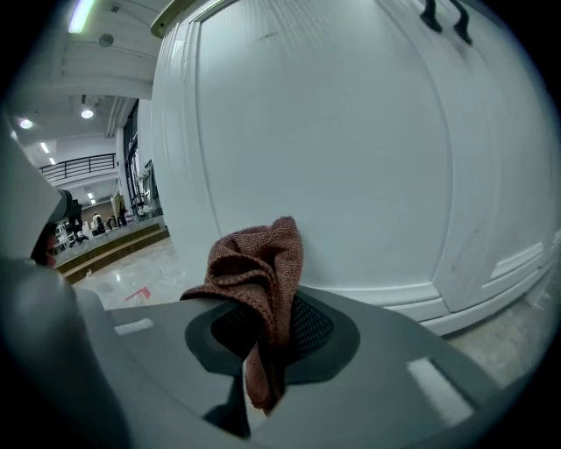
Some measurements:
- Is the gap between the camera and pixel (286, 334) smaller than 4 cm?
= no
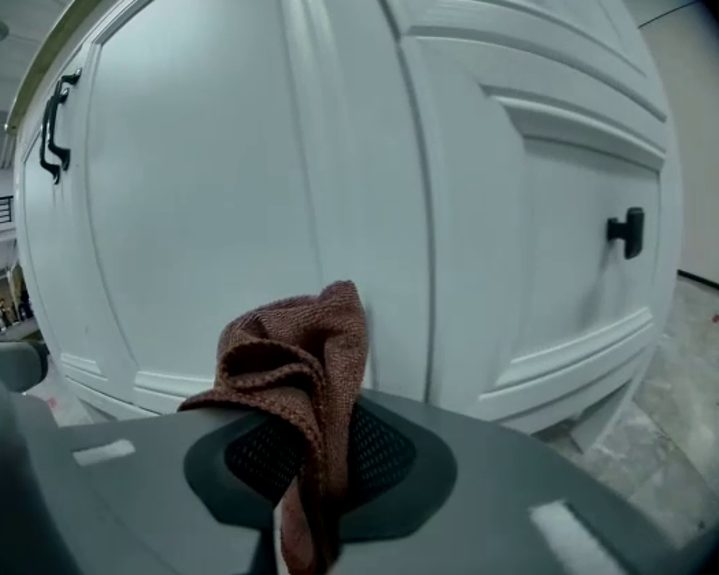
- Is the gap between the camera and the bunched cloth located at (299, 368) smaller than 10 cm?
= yes
